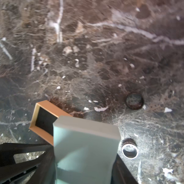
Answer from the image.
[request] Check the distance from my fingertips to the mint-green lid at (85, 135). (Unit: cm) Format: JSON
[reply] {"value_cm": 2.9}
